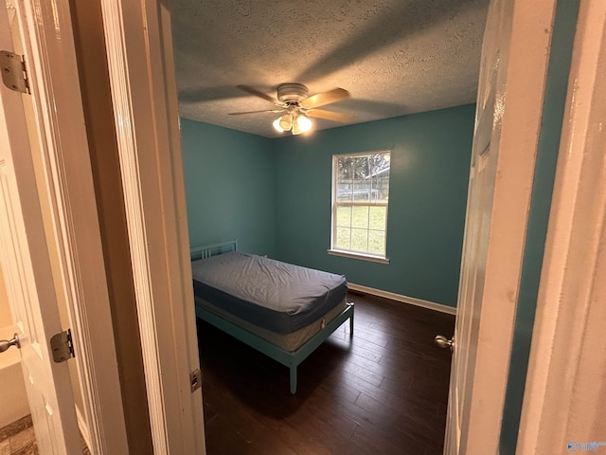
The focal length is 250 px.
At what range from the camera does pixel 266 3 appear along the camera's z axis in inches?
50.3

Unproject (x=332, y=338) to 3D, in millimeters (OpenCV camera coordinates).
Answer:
(321, 1198, 2650)

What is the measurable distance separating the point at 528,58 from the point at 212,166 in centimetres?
377

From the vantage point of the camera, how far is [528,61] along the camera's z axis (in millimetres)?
306

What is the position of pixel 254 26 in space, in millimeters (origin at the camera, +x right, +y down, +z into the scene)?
(-285, -1177, 1440)

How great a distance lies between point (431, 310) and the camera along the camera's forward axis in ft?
10.6

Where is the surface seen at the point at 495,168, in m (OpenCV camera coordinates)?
(0.32, -0.10, 0.41)

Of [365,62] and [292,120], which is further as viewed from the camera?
[292,120]

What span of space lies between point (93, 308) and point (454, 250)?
339cm

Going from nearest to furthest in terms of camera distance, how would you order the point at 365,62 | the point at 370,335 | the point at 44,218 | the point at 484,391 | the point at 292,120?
the point at 484,391
the point at 44,218
the point at 365,62
the point at 292,120
the point at 370,335

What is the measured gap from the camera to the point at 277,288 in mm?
2379

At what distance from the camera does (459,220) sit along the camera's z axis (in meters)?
2.97

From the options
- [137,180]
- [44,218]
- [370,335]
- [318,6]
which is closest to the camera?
[137,180]

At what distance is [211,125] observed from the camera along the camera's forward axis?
11.6 ft

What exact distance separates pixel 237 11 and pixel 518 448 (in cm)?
190

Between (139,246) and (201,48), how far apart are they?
5.33 feet

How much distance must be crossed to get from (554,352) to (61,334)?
115 cm

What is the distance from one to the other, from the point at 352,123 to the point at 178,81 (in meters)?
2.28

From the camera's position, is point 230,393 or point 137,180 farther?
point 230,393

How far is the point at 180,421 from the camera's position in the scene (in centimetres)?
76

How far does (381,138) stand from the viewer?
337 centimetres

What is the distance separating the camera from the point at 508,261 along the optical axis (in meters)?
0.35

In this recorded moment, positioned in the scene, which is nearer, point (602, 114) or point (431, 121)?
point (602, 114)
